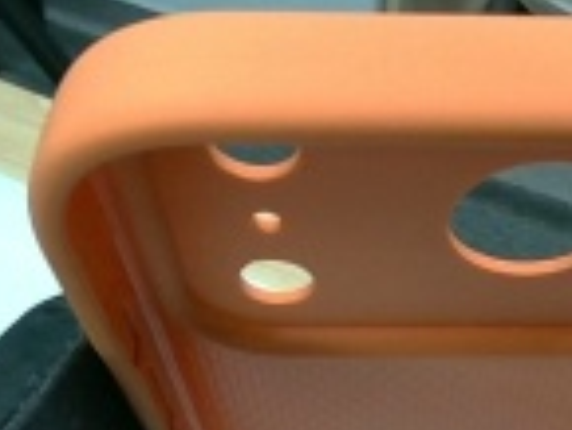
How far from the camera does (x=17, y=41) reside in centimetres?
183.7

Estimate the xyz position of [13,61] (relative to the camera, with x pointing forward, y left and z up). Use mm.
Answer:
(1823, 533, 304)

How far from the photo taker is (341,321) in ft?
0.274

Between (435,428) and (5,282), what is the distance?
399 mm

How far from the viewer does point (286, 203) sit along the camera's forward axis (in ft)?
0.232

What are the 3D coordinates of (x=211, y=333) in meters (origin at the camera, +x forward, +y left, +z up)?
(0.084, 0.007, -0.012)

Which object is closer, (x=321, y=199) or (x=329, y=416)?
(x=321, y=199)

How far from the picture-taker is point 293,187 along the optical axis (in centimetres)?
6.9

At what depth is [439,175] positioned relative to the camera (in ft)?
0.217

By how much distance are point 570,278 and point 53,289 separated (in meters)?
0.406

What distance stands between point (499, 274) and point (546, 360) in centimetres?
1.3

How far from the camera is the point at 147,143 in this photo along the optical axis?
57 millimetres

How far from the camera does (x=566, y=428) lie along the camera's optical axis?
0.303 feet

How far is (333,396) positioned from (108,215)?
3.4 centimetres

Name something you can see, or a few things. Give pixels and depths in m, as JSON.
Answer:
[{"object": "orange phone case", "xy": [514, 372], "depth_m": 0.084}]

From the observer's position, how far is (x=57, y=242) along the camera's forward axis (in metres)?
0.064
